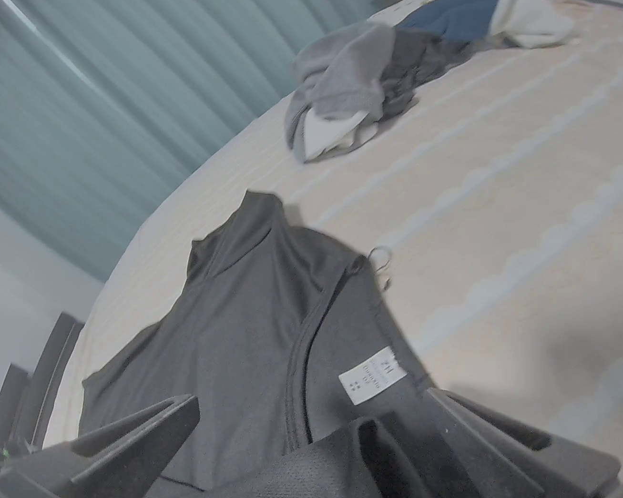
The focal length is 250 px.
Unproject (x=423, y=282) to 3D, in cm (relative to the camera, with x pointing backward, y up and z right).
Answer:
(-14.5, -2.0, 7.0)

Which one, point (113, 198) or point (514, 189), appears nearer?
point (514, 189)

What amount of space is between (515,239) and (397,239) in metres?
0.080

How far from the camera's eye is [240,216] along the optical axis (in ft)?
0.980

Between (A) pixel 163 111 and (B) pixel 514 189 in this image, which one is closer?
(B) pixel 514 189

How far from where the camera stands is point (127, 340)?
36.5 cm

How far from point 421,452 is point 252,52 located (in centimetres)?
162.6

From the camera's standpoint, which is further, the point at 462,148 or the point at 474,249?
the point at 462,148

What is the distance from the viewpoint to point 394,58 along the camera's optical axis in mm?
322

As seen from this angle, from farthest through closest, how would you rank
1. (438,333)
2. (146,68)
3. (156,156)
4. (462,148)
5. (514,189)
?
(156,156) → (146,68) → (462,148) → (514,189) → (438,333)

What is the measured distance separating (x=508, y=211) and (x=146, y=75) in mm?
1738

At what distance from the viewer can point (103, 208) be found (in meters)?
1.550

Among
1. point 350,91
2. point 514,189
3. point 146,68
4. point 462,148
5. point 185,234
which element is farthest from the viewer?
point 146,68

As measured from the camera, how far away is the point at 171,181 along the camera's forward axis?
153.6cm

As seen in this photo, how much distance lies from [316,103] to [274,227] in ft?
0.549

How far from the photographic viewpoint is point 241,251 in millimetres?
277

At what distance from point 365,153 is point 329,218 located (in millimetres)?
107

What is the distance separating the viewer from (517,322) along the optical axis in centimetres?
9.9

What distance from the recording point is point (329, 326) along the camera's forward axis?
162 mm

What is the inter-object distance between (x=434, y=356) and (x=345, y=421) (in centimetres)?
5.9

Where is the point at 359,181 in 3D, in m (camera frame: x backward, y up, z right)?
(-0.254, 0.070, 0.050)

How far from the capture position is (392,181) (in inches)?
8.86

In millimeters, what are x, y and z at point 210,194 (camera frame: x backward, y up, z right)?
(-608, 144, -259)
